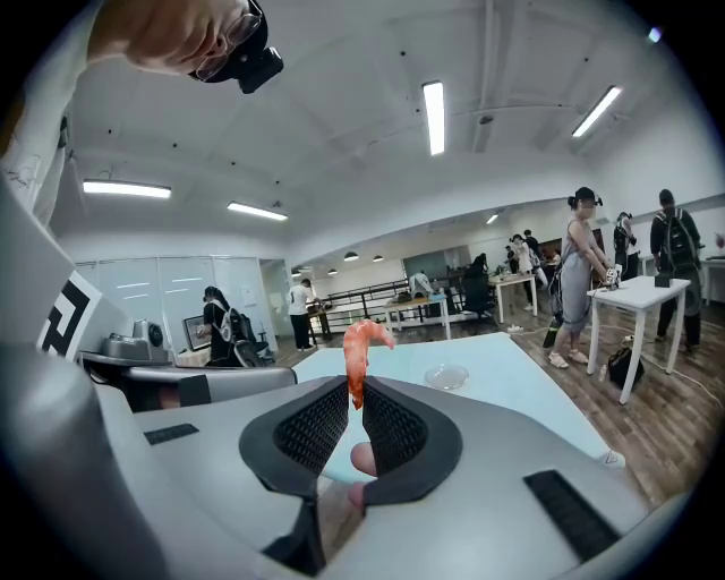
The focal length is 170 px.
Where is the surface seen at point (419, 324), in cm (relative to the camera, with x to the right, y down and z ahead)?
(113.7, 68.0, 324.5)

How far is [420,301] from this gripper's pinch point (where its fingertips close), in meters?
2.394

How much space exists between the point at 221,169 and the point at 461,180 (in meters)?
4.211

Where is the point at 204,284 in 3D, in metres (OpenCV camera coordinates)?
(-2.745, -0.090, 2.371)

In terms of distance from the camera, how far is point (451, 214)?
2.805 metres

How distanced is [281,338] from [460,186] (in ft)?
17.500

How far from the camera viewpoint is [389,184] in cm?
314.9

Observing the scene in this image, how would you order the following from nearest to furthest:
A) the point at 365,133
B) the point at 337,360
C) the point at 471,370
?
the point at 471,370, the point at 337,360, the point at 365,133

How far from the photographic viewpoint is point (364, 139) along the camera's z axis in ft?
7.653

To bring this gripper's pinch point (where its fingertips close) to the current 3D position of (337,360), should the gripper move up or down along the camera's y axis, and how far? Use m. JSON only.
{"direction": "down", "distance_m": 0.354}

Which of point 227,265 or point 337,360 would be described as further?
point 227,265

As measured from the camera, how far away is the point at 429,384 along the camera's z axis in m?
0.539

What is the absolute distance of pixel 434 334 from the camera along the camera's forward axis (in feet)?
8.605

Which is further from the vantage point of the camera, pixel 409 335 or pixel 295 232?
pixel 295 232

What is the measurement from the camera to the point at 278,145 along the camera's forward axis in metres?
2.006

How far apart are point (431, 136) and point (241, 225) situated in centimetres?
379.6

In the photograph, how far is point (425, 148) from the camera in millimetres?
2590

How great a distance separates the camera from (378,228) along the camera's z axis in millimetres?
3337

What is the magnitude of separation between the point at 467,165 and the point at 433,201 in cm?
102.4

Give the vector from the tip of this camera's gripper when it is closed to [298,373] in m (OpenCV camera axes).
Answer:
(-0.337, 0.399, 0.741)

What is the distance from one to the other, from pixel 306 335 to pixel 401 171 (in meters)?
3.934

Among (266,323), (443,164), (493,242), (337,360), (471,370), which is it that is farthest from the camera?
(493,242)

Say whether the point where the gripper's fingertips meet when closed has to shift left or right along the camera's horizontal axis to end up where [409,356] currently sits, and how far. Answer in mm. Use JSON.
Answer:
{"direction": "right", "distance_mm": 244}

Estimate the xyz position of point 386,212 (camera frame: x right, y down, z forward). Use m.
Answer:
(0.500, -1.561, 3.250)

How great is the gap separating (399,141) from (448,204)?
143.9 cm

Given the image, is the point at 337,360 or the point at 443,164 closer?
the point at 337,360

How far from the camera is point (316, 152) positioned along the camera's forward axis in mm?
2380
